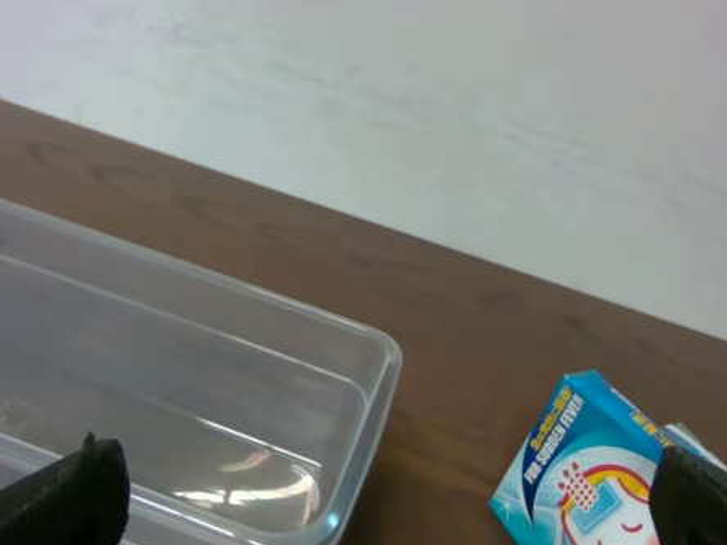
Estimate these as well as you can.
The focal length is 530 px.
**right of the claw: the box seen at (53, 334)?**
No.

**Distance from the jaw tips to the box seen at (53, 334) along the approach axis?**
About 0.191 m.

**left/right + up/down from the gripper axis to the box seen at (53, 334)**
0.193 m to the left and 0.076 m down.

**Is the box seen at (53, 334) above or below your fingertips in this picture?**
Above.

